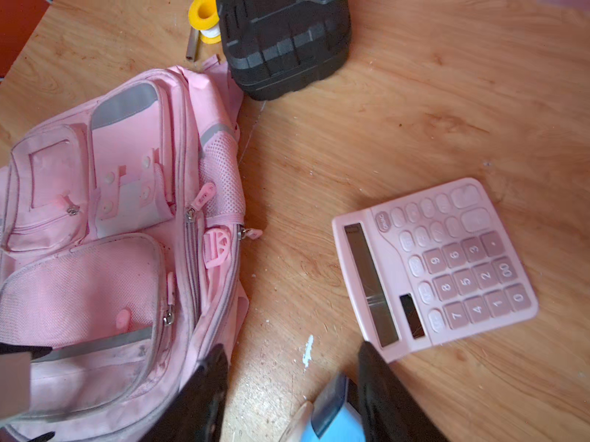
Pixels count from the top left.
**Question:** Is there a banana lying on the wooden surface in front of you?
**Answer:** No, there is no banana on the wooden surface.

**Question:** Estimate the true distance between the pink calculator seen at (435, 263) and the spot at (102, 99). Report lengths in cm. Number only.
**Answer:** 42.7

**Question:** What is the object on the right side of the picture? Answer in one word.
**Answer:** Calculator

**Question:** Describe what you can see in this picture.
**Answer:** A pink bag with several zipped pockets, a pink calculator, a black case, a yellow spool and a partly visible blue object lie on a wooden surface, with dark gripper fingers at the bottom edge.

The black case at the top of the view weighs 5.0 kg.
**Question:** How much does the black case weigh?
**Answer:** The black case weighs 5.0 kg.

